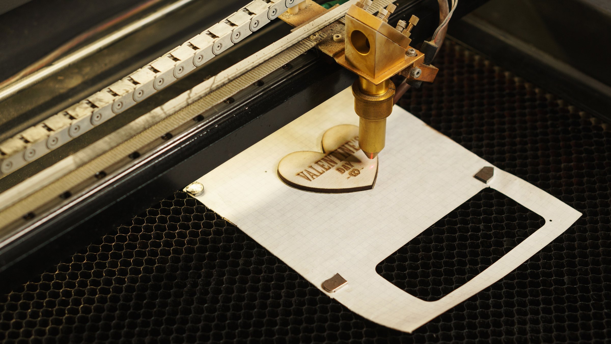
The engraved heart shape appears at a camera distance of 84 cm.
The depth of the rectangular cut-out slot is 79 cm.
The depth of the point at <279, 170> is 84 cm.
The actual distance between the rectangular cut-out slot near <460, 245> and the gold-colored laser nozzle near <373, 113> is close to 13 cm.
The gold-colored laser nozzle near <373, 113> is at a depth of 76 cm.
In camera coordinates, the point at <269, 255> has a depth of 78 cm.
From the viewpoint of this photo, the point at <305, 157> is 85 cm away.
